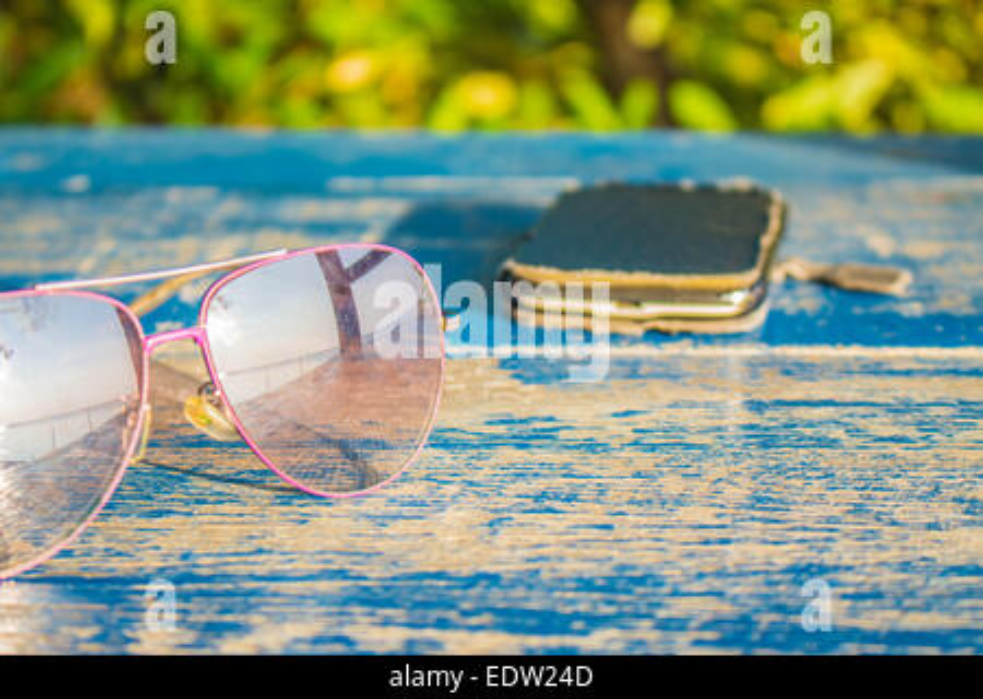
will need to grip the sunglasses lens seen at [330, 363], how wide is it -> 5.2 cm
Compute the depth of the sunglasses lens seen at [330, 363] in camera coordinates. -> 34.2 cm
